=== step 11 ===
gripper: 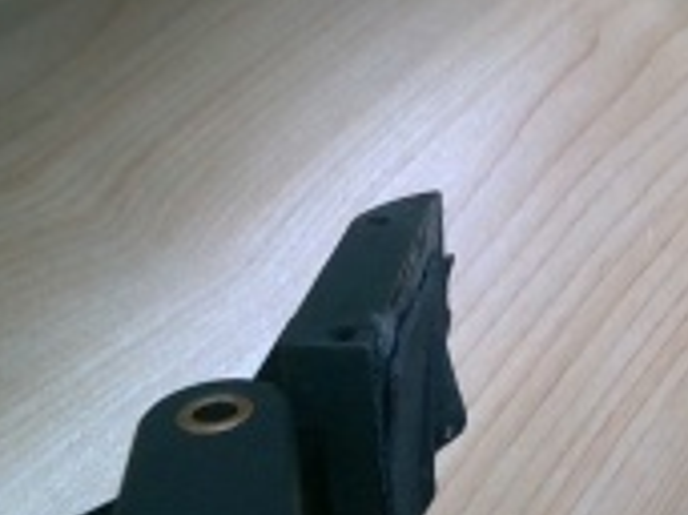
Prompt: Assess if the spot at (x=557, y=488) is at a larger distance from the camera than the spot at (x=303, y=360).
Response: Yes.

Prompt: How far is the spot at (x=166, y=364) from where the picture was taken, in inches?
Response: 7.6 inches.

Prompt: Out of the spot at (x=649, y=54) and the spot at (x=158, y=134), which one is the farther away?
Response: The more distant is the spot at (x=649, y=54).

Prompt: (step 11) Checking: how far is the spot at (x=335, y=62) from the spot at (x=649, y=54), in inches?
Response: I get 3.8 inches.

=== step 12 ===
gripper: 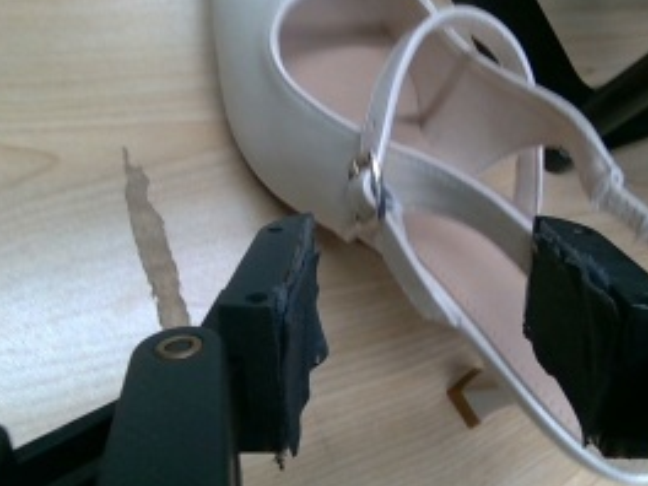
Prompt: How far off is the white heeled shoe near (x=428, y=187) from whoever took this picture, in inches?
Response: The camera is 5.1 inches from the white heeled shoe near (x=428, y=187).

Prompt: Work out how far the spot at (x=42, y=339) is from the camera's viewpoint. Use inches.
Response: 5.9 inches.

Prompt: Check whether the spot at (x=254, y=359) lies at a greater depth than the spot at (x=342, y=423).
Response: No.

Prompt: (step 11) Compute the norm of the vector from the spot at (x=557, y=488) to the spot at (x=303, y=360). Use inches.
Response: I get 5.2 inches.

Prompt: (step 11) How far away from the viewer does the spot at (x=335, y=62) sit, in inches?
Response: 9.3 inches from the camera.

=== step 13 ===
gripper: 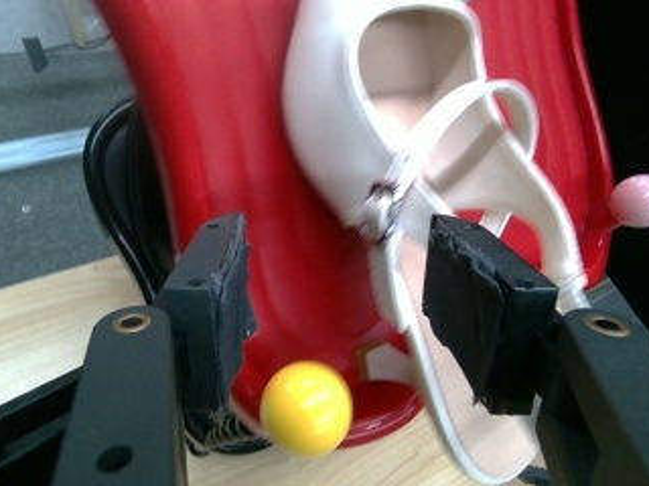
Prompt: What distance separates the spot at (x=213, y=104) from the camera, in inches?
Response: About 6.2 inches from the camera.

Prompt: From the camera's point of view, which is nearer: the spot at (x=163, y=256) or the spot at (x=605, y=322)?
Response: The spot at (x=605, y=322) is closer to the camera.

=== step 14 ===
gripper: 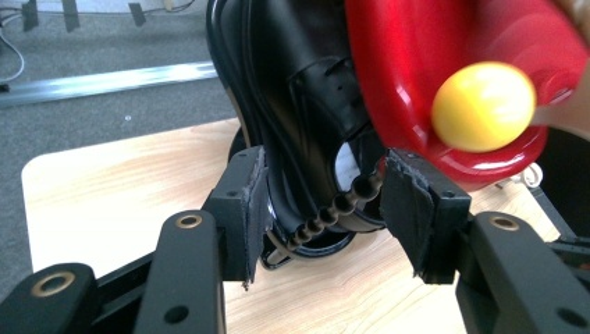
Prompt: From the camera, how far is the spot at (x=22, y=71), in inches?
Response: Estimated at 42.8 inches.

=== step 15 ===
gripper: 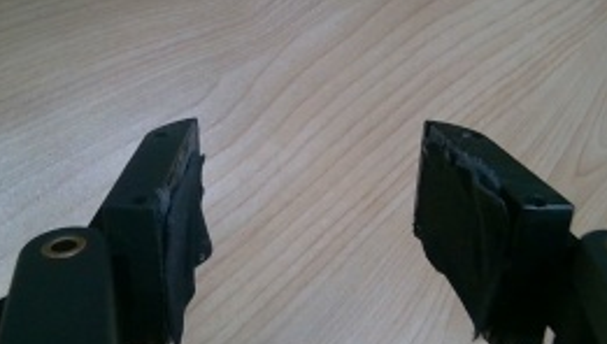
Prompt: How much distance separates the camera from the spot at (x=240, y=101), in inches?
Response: 7.2 inches from the camera.

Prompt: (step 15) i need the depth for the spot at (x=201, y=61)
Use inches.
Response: Depth: 7.1 inches.

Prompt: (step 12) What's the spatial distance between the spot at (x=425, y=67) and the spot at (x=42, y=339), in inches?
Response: Close to 5.5 inches.

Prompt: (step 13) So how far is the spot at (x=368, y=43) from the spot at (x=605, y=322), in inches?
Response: Around 5.5 inches, point to point.

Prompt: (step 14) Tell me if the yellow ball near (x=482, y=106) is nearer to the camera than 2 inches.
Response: No.

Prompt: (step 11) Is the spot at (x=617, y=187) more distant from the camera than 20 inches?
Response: No.

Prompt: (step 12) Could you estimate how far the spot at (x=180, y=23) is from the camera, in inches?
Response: About 7.7 inches from the camera.

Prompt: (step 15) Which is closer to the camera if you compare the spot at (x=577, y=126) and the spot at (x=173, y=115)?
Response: Looks like the spot at (x=173, y=115).

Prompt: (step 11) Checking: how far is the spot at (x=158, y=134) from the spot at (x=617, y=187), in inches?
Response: 4.6 inches or so.

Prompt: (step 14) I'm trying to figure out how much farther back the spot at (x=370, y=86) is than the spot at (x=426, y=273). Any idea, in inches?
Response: The spot at (x=370, y=86) is farther by 2.0 inches.

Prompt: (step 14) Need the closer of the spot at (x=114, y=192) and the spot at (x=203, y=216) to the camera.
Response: The spot at (x=203, y=216) is nearer.

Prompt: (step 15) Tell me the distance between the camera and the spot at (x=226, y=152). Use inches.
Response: 6.9 inches from the camera.

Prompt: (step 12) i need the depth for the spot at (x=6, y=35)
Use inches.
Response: 6.9 inches from the camera.

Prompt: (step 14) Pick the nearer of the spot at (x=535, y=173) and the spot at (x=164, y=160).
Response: The spot at (x=164, y=160) is closer to the camera.

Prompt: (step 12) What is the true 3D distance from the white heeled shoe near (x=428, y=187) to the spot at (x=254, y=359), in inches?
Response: My estimate is 2.8 inches.

